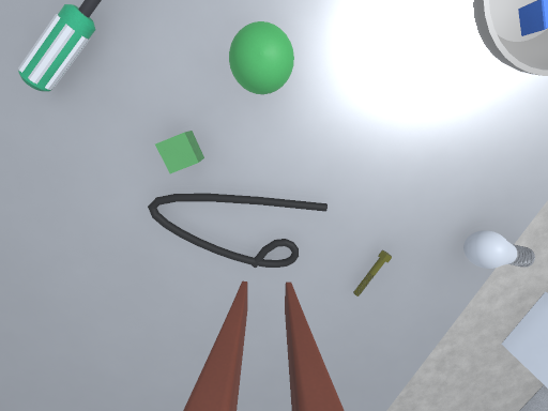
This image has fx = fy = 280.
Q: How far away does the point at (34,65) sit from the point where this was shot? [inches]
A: 6.7 in.
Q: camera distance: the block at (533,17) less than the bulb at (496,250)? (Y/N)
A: Y.
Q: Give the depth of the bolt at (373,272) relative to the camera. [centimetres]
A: 24.0 cm.
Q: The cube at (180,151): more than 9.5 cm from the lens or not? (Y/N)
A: Y.
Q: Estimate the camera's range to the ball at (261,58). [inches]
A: 6.2 in.
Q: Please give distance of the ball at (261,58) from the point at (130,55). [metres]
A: 0.096 m.
